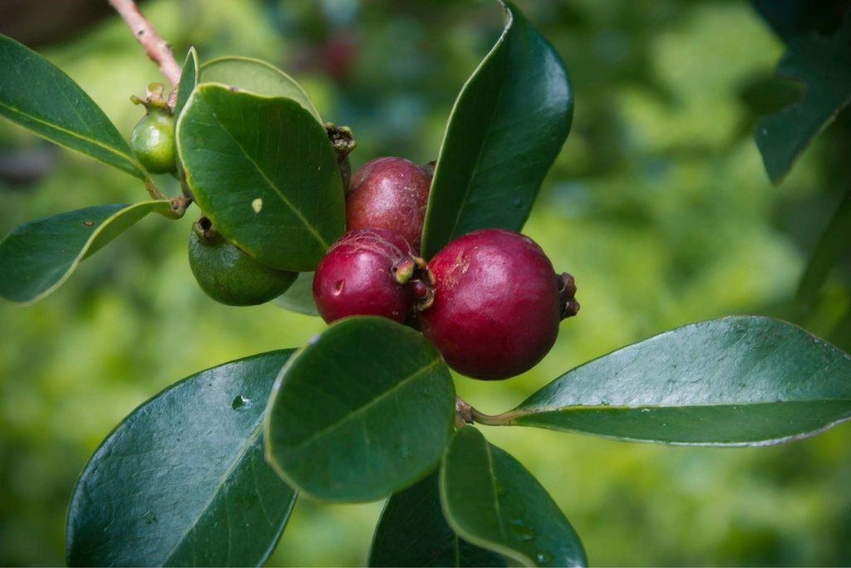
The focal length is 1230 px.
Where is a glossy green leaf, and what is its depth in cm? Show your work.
Location: (359, 412)
Opposite edges: (281, 474), (434, 350)
Size in pixels = √((434 - 281)² + (474 - 350)²) = 197 px
True size ≈ 3.6 cm
Distance = focal length × true size / size in pixels = 1230 × 3.6 / 197 = 22.5 cm
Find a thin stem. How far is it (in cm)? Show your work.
Location: (477, 416)
Opposite edges: (455, 410), (509, 423)
Size in pixels = √((509 - 455)² + (423 - 410)²) = 56 px
True size ≈ 1.2 cm
Distance = focal length × true size / size in pixels = 1230 × 1.2 / 56 = 26.4 cm
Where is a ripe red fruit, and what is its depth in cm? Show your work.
Location: (494, 304)
Opposite edges: (462, 374), (527, 237)
Size in pixels = √((527 - 462)² + (374 - 237)²) = 152 px
True size ≈ 3.0 cm
Distance = focal length × true size / size in pixels = 1230 × 3.0 / 152 = 24.3 cm
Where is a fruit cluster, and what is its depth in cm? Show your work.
Location: (394, 283)
Opposite edges: (193, 228), (577, 310)
Size in pixels = √((577 - 193)² + (310 - 228)²) = 393 px
True size ≈ 7.9 cm
Distance = focal length × true size / size in pixels = 1230 × 7.9 / 393 = 24.7 cm
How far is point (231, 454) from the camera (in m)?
0.251
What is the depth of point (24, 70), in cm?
26.7
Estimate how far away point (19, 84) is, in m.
0.265
